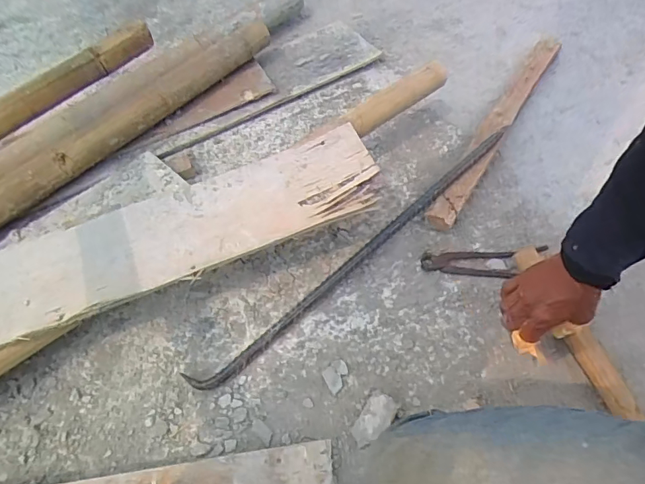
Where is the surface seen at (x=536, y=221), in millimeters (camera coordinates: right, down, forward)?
(377, -37, 821)

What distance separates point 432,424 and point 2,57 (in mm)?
1330

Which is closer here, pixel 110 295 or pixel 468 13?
pixel 110 295

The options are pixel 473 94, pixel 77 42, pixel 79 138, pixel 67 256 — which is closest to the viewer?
pixel 67 256

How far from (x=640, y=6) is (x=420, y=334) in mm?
1134

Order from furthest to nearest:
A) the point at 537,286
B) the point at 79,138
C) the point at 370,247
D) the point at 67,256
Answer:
the point at 79,138 > the point at 370,247 > the point at 67,256 > the point at 537,286

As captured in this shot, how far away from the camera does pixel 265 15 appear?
1.088 m

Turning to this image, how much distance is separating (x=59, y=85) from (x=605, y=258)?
968mm

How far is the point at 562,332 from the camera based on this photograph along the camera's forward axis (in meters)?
0.608

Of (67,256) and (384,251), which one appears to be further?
(384,251)

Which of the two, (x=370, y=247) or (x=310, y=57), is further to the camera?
(x=310, y=57)

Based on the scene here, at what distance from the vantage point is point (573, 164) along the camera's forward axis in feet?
2.936

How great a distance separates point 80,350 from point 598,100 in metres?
1.115

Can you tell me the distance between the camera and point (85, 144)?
0.869m

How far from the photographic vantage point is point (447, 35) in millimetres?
1132

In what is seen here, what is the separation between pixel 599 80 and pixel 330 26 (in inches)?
25.07

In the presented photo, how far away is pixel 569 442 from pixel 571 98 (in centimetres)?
85.6

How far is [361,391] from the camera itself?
667mm

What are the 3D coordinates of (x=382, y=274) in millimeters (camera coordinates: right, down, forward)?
(102, 55, 781)

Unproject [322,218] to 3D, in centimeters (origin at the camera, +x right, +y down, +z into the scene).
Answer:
(0.0, -3.4, 66.8)

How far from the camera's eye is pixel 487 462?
0.373 meters

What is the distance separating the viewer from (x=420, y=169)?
0.902 meters

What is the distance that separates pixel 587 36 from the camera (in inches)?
45.03
